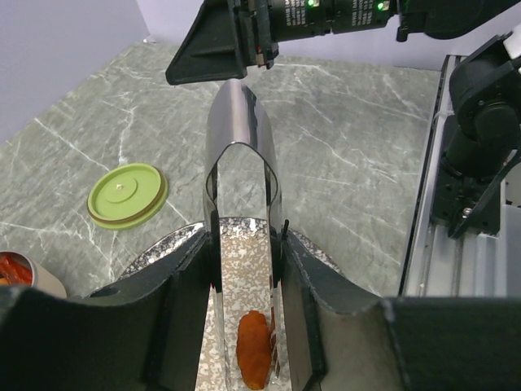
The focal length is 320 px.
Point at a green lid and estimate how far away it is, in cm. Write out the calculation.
Location: (125, 199)
Edges: (90, 215), (163, 178)
Apparent span = sqrt((163 - 90)^2 + (215 - 178)^2) = 82 px
True span: about 10.8 cm
Distance = focal length * true span / apparent span = 320 * 10.8 / 82 = 42.1 cm
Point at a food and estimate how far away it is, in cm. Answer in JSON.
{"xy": [15, 273], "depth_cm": 33.4}
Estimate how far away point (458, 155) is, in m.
0.375
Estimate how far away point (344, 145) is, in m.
0.472
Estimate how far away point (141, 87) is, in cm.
65.4
